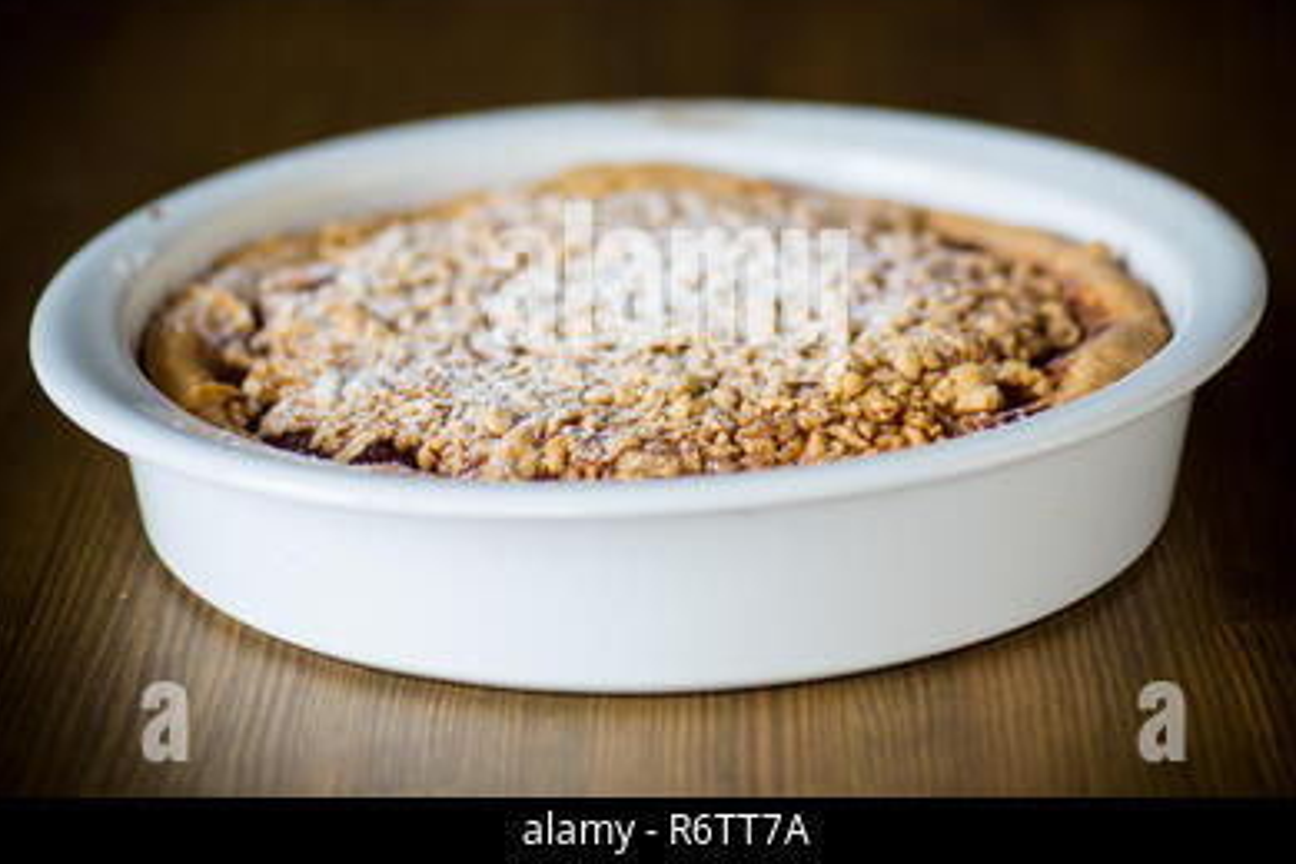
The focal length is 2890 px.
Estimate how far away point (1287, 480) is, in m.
0.706
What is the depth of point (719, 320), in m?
0.684
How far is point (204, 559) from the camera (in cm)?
64.1
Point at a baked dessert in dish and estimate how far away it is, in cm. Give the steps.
Pixel: (649, 333)
Edge pixels: (141, 353), (1158, 314)
Span in pixels = sqrt((1158 - 141)**2 + (353 - 314)**2) = 1018 px
Physical span ~ 24.2 cm
Distance = focal length * physical span / span in pixels = 2890 * 24.2 / 1018 = 68.7 cm
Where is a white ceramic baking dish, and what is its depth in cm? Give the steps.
Pixel: (659, 530)
Edge pixels: (91, 430), (1188, 410)
Span in pixels = sqrt((1188 - 91)**2 + (430 - 410)**2) = 1097 px
Physical span ~ 23.3 cm
Distance = focal length * physical span / span in pixels = 2890 * 23.3 / 1097 = 61.4 cm
